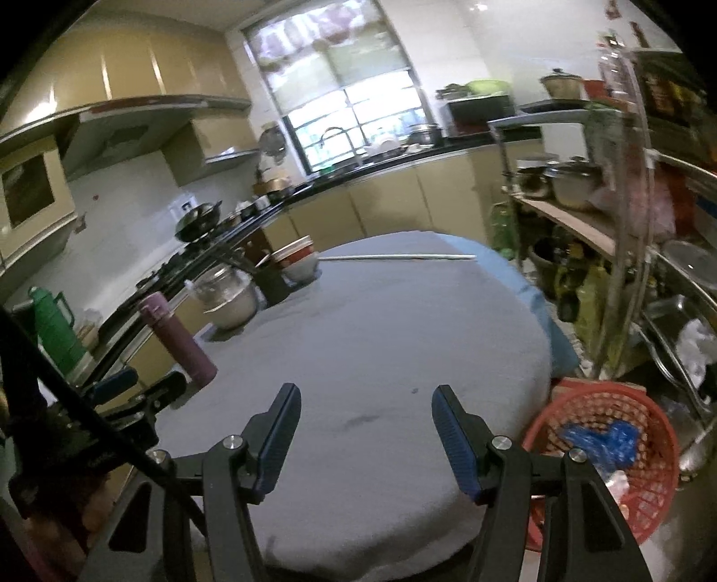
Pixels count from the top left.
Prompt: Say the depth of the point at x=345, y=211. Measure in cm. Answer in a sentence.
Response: The distance from the camera to the point at x=345, y=211 is 163.4 centimeters.

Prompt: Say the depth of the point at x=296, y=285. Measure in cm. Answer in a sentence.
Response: The distance from the camera to the point at x=296, y=285 is 76.8 centimeters.

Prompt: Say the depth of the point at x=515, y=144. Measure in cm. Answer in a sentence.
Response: The distance from the camera to the point at x=515, y=144 is 121.7 centimeters.

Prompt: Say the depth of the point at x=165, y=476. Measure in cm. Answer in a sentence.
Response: The distance from the camera to the point at x=165, y=476 is 6.0 centimeters.

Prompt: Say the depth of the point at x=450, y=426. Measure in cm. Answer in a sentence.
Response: The distance from the camera to the point at x=450, y=426 is 9.5 centimeters.

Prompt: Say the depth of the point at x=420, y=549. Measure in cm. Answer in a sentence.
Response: The distance from the camera to the point at x=420, y=549 is 19.8 centimeters.

